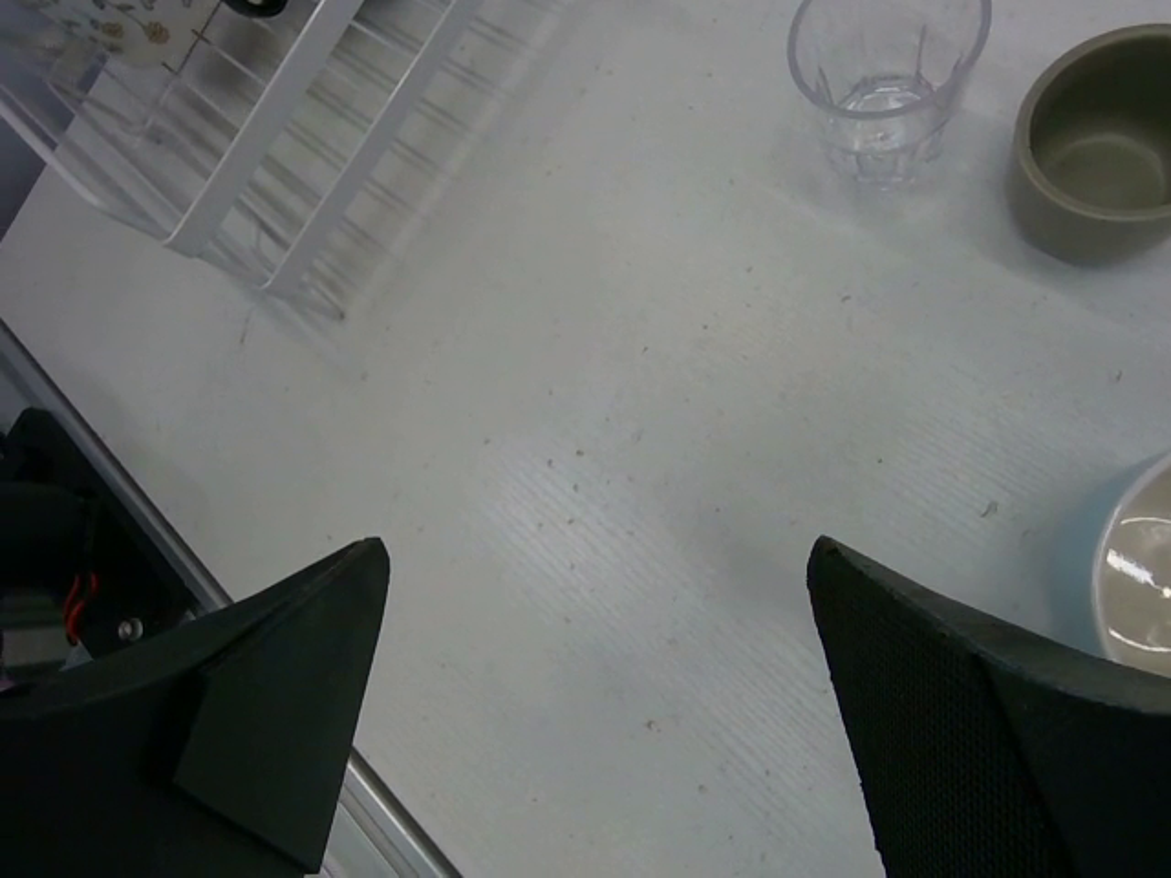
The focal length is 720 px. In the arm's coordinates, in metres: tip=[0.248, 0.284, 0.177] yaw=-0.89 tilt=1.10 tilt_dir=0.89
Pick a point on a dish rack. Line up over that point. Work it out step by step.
Dish rack: pixel (238, 156)
Spot straight below the gripper: (745, 559)
Error right in the picture ≈ -0.181 m
Error up in the picture ≈ 0.164 m
Picture right, in the arm's axes = (cos(yaw), sin(yaw)) = (cos(-0.89), sin(-0.89)) = (0.629, -0.777)
Picture up, in the arm's axes = (-sin(yaw), cos(yaw)) = (0.777, 0.629)
Move = error right × picture right + error up × picture up = -0.181 × (0.629, -0.777) + 0.164 × (0.777, 0.629) = (0.014, 0.244) m
Goal = tip + move = (0.248, 0.284) + (0.014, 0.244) = (0.262, 0.528) m
Length of the move = √(0.014² + 0.244²) = 0.244 m
Already lined up (within 0.02 m)? 0.244 ≥ 0.02, so no
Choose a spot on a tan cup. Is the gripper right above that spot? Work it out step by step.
Tan cup: pixel (1091, 145)
Spot straight below the gripper: (745, 559)
Error right in the picture ≈ 0.138 m
Error up in the picture ≈ 0.151 m
Picture right, in the arm's axes = (cos(yaw), sin(yaw)) = (cos(-0.89), sin(-0.89)) = (0.629, -0.777)
Picture up, in the arm's axes = (-sin(yaw), cos(yaw)) = (0.777, 0.629)
Move = error right × picture right + error up × picture up = 0.138 × (0.629, -0.777) + 0.151 × (0.777, 0.629) = (0.204, -0.012) m
Goal = tip + move = (0.248, 0.284) + (0.204, -0.012) = (0.452, 0.272) m
Length of the move = √(0.204² + (-0.012)²) = 0.204 m
Lined up (within 0.02 m)? 0.204 ≥ 0.02, so no
